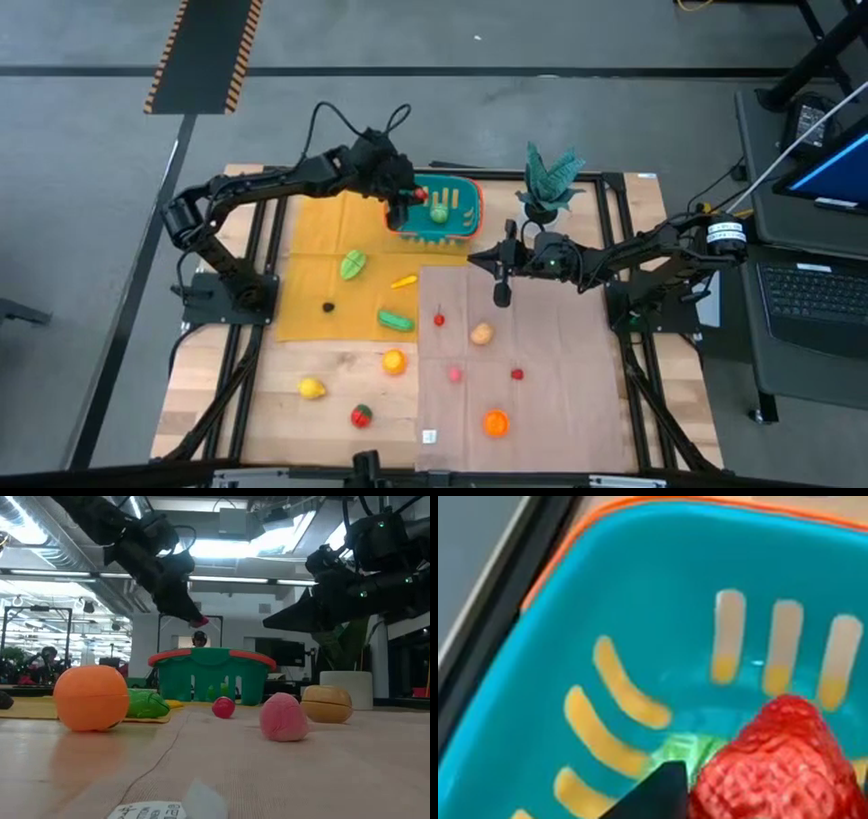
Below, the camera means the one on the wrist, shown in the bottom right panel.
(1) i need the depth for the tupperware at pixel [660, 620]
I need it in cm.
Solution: 27.6 centimeters.
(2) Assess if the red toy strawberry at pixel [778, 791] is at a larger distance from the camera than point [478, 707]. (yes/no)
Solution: no
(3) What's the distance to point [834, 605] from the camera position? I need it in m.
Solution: That's 0.255 meters.
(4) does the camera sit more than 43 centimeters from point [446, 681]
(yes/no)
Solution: no
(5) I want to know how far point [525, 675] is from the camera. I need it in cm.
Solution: Roughly 20.8 centimeters from the viewpoint.
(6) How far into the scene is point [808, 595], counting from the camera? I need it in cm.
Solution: 25.6 centimeters from the camera.
